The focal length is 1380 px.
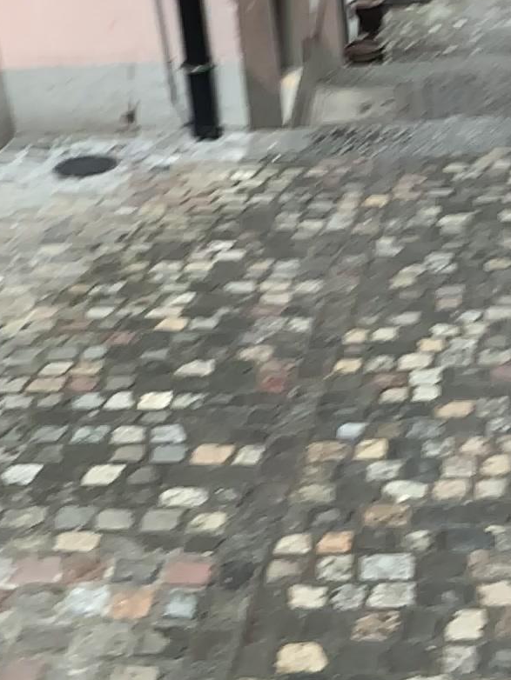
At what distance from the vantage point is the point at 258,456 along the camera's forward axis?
3394 mm

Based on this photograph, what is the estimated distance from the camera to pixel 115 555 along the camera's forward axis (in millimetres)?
3049

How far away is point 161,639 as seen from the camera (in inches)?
108

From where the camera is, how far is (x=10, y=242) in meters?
4.98

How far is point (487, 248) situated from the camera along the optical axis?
4.56 m

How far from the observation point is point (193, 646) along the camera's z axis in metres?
2.72

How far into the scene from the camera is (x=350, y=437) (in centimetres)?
344

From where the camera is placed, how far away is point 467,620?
2.69 metres

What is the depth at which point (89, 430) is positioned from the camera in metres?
3.59
